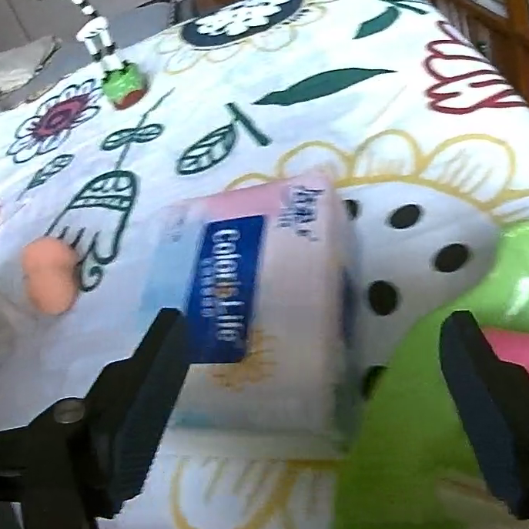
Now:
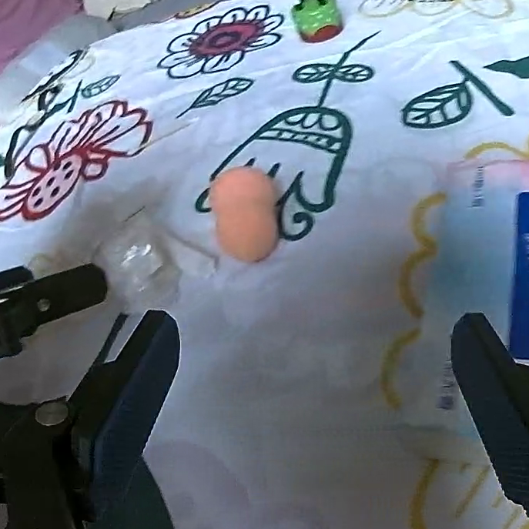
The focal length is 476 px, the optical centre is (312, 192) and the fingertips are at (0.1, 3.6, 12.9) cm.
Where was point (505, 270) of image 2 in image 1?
[182, 292]
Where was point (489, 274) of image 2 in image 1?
[171, 297]
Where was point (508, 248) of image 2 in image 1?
[188, 273]
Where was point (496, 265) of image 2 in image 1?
[177, 289]
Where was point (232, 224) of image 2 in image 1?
[37, 287]
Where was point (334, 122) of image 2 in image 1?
[126, 183]
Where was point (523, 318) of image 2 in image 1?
[190, 330]
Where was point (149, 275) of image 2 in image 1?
out of view
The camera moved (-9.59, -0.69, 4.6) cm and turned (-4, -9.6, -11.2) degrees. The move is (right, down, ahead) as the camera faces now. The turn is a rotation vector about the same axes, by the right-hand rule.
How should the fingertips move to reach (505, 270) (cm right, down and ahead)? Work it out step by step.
Same point in image 1: (182, 292)
Lens distortion: too large to triangulate
Depth by eye: about 15.6 cm
Right of the camera: about 6.8 cm
Down from the camera: about 2.7 cm
Offset = (right, down, depth) - fingertips = (6.8, 2.7, 15.6) - (0.1, 3.6, 12.9) = (6.7, -0.9, 2.7) cm
Between the fingers? no
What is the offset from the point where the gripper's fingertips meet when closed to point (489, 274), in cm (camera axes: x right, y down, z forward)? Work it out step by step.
Same point in image 1: (171, 297)
Lens distortion: too large to triangulate
Depth by eye: about 15.8 cm
Right of the camera: about 6.3 cm
Down from the camera: about 2.9 cm
Offset = (right, down, depth) - fingertips = (6.3, 2.9, 15.8) - (0.1, 3.6, 12.9) = (6.2, -0.7, 2.9) cm
Between the fingers? no
